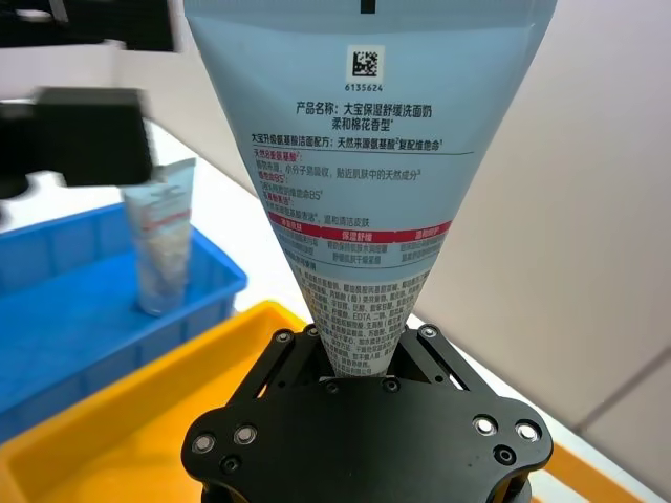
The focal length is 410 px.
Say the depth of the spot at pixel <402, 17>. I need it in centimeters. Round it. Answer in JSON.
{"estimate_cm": 7}
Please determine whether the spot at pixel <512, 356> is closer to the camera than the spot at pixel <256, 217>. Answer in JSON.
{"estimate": true}
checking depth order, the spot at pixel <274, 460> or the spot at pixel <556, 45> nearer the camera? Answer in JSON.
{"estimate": "spot at pixel <274, 460>"}
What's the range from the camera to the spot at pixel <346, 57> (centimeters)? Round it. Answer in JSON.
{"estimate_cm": 7}
